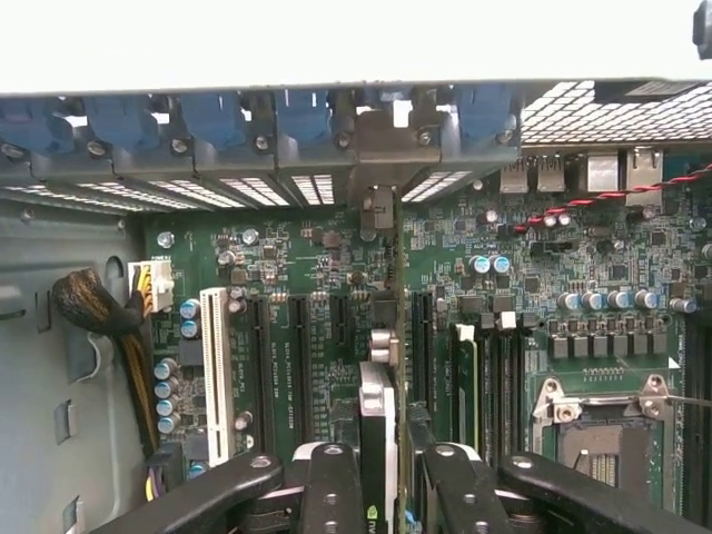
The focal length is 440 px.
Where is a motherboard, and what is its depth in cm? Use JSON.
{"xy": [545, 325], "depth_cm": 22.5}
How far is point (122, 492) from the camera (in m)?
0.199
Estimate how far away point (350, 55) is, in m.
0.068
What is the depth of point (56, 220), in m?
0.159
